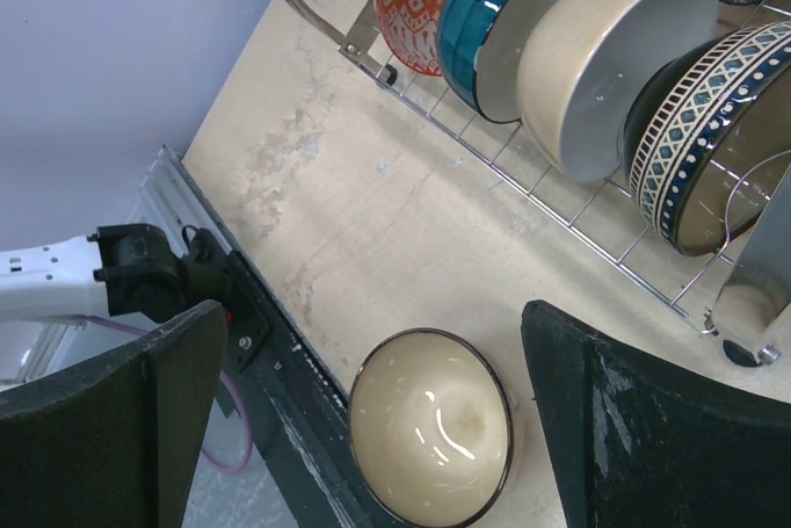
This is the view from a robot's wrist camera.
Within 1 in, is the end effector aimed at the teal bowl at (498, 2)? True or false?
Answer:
False.
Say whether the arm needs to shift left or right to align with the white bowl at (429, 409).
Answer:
The answer is right.
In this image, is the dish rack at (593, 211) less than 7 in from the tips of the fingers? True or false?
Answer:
False.
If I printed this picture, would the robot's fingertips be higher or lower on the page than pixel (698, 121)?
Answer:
In the picture, the robot's fingertips appear lower than pixel (698, 121).
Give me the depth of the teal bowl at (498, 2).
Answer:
10.5 in, roughly.
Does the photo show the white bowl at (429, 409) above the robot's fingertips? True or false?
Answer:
False.
